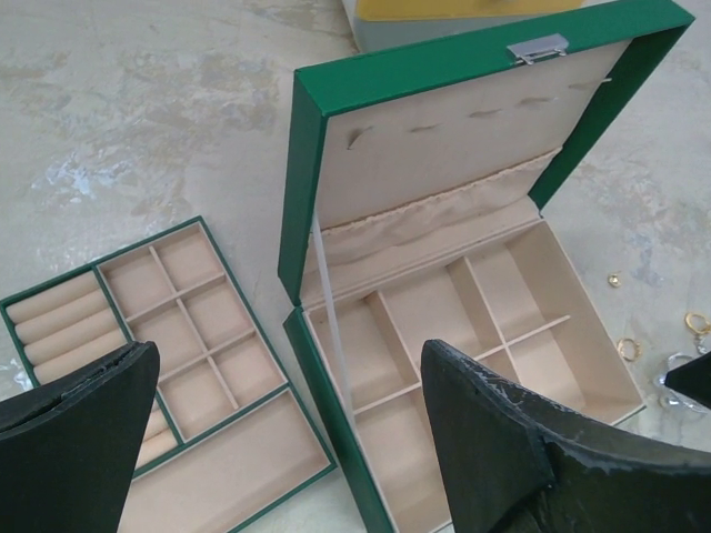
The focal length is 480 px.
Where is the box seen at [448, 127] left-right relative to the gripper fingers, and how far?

3.3 inches to the right

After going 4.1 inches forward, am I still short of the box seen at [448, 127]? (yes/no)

yes

